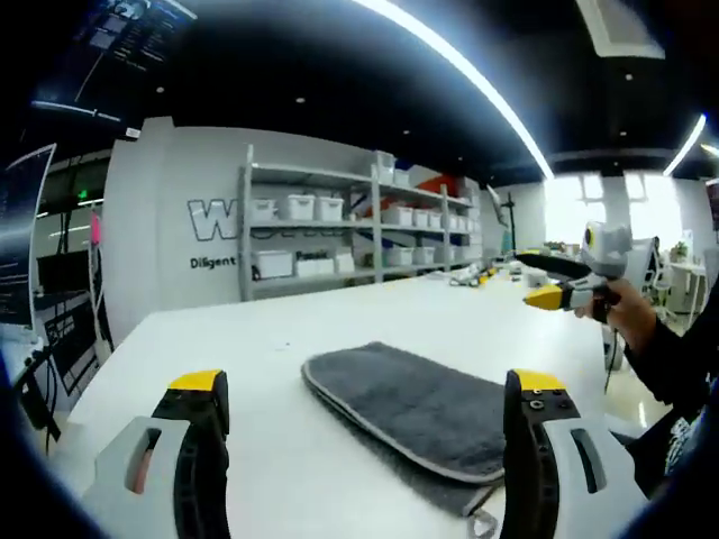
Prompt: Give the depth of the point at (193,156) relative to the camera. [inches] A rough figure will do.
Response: Maybe 89 in.

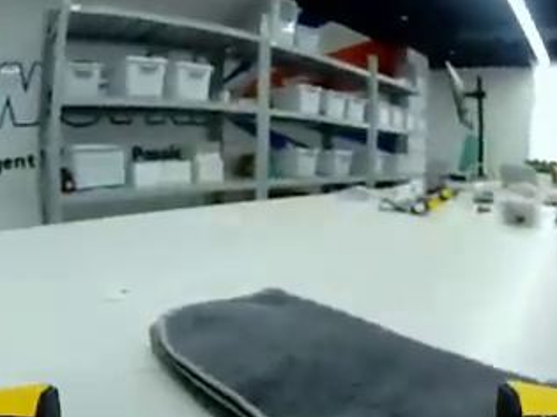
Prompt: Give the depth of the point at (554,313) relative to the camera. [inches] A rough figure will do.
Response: Maybe 15 in.

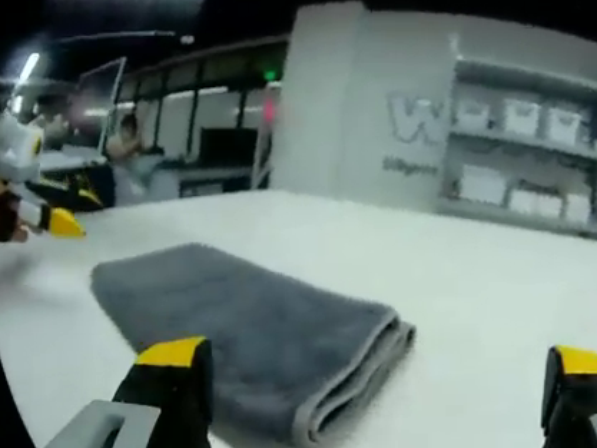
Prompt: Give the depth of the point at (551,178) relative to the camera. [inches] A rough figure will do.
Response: Maybe 78 in.

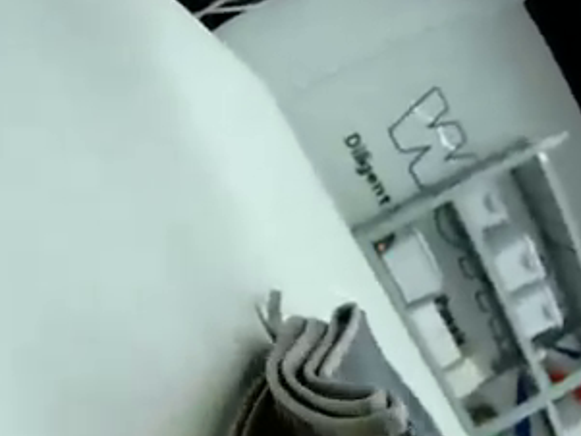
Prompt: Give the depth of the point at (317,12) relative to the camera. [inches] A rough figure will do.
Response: Maybe 96 in.

